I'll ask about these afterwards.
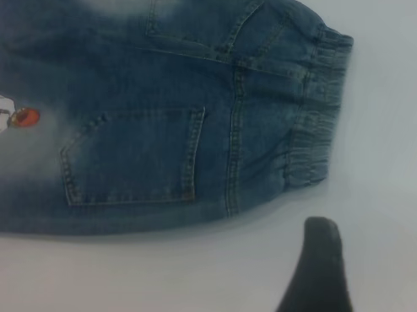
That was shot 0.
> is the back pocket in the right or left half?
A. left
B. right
A.
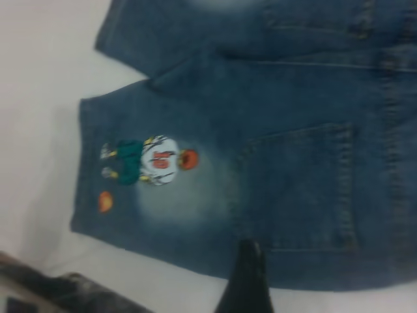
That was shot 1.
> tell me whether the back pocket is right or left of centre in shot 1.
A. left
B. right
B.
